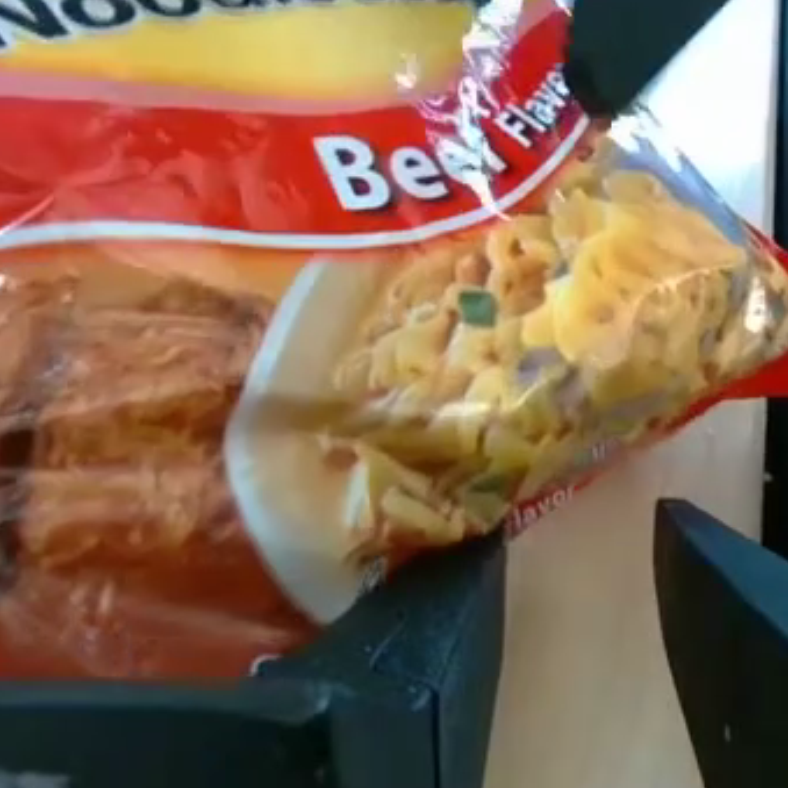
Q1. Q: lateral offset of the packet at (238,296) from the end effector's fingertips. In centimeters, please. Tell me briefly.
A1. Something like 4.1 centimeters to the left.

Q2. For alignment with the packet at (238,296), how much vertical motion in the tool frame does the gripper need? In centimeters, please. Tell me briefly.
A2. Just 3.7 centimeters up.

